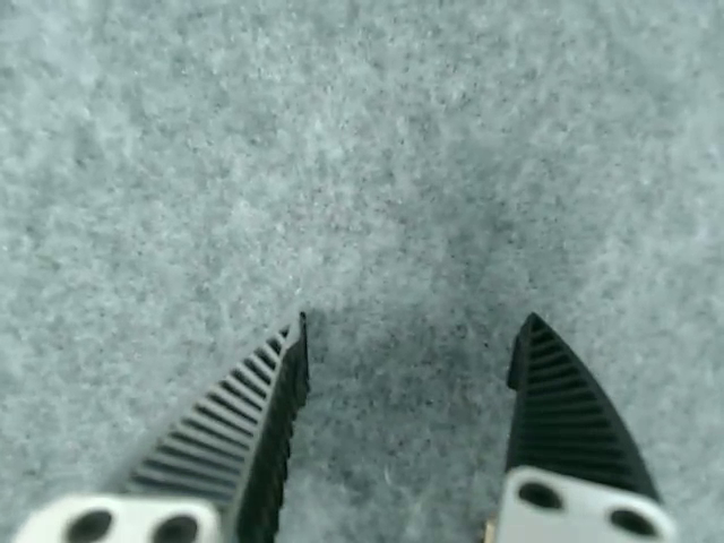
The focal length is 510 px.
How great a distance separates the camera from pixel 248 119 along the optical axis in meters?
0.111

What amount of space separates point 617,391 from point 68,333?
0.470 feet

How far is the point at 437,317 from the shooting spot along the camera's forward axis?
0.130 m

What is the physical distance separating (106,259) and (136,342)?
2.0cm

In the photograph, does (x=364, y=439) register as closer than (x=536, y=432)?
No

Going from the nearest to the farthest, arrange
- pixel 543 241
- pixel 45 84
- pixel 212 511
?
pixel 212 511 < pixel 45 84 < pixel 543 241

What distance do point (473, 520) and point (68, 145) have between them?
13.9cm

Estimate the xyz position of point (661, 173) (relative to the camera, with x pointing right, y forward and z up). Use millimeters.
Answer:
(79, 135, 26)

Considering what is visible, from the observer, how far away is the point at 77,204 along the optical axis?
10.7 centimetres

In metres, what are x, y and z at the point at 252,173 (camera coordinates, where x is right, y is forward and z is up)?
(-0.024, 0.114, 0.022)

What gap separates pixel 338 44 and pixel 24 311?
0.089 m

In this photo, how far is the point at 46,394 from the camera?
0.373ft

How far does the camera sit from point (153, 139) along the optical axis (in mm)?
108

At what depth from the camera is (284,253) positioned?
4.68 inches

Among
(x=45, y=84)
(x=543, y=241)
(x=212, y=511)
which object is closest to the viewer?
(x=212, y=511)

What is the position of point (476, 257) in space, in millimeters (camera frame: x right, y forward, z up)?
(29, 129, 4)

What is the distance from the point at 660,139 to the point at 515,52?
0.046 metres

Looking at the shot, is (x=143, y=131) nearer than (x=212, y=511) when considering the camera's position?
No

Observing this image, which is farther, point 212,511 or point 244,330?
point 244,330

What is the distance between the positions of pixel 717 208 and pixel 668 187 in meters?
0.019

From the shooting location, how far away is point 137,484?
79 mm

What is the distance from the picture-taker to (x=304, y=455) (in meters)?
0.130

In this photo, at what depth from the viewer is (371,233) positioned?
0.402 feet
